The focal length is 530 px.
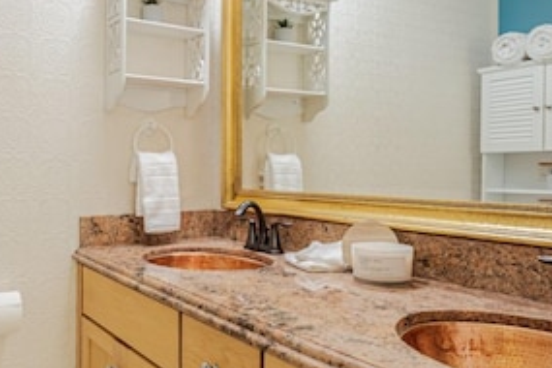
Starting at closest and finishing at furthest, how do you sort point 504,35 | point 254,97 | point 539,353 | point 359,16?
point 539,353
point 504,35
point 359,16
point 254,97

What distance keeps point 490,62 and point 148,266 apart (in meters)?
0.92

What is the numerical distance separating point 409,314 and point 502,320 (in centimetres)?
17

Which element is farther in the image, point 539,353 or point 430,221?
point 430,221

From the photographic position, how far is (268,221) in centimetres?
182

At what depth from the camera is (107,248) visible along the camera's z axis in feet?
5.44

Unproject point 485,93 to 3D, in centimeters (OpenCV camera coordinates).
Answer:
(42, -18, 128)

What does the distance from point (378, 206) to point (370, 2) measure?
54cm

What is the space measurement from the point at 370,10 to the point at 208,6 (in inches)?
27.0

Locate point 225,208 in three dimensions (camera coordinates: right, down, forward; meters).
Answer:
(-0.20, 0.09, 1.98)

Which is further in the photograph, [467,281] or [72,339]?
[72,339]

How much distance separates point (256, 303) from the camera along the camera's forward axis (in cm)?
102

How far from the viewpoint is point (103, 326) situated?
1450 mm

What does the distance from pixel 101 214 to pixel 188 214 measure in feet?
1.16

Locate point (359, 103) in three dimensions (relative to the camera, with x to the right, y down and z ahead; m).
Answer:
(0.21, -0.22, 1.57)

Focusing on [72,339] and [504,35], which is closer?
[504,35]

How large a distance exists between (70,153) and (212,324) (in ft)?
3.00

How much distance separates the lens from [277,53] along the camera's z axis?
1.80 metres

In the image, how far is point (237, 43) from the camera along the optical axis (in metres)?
1.95

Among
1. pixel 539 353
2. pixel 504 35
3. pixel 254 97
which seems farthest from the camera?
pixel 254 97

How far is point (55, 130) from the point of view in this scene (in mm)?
1592

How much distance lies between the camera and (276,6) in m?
1.82

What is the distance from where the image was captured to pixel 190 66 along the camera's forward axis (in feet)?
6.21
